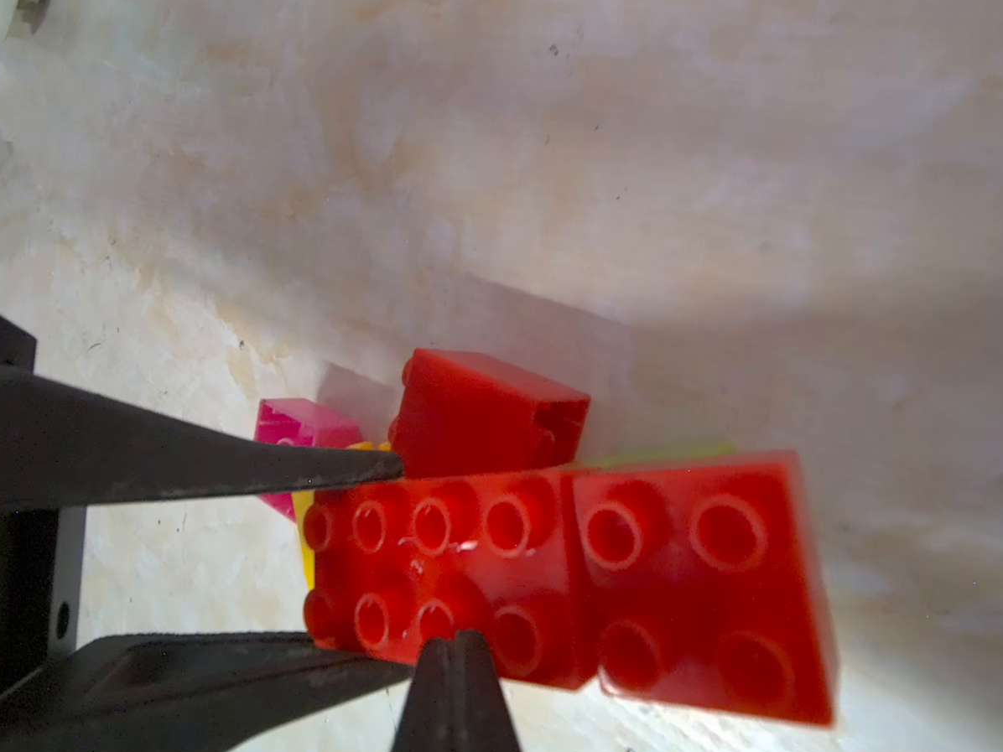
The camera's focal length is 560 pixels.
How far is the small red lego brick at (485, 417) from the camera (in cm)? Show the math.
Physical size ≈ 4.9 cm
Opposite edges: (399, 412), (583, 424)
Apparent size = √((583 - 399)² + (424 - 412)²) = 184 px
Distance = focal length · physical size / apparent size = 560 · 4.9 / 184 = 14.9 cm
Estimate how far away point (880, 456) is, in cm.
11.6
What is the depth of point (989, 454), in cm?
10.7
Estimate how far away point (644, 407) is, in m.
0.145
